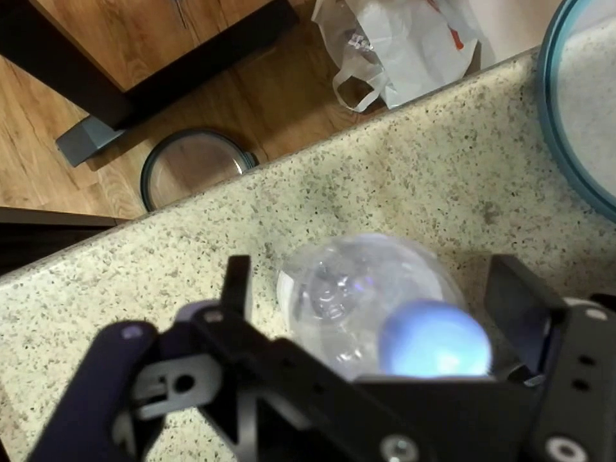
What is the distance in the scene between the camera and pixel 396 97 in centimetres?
107.0

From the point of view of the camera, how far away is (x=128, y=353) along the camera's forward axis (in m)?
0.100

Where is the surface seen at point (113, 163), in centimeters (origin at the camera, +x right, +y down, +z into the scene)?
(-50.3, -17.5, 119.1)

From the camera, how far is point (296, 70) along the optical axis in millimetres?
1224

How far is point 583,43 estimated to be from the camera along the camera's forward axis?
16.51 inches

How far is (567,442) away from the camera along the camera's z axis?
0.236ft

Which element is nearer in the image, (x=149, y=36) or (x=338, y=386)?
(x=338, y=386)

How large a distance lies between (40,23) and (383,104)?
0.845 m

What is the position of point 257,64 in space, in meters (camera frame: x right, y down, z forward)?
(-0.131, -0.432, 1.215)

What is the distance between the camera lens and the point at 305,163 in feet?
1.293

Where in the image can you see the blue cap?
[433, 339]

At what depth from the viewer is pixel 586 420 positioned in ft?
0.252

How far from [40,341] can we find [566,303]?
1.243ft

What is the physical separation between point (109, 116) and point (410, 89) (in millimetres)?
649

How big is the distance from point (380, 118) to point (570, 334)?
319 millimetres

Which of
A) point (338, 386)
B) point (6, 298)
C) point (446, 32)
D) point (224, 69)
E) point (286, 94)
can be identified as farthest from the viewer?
point (286, 94)

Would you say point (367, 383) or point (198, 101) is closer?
point (367, 383)

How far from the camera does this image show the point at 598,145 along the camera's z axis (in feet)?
1.375
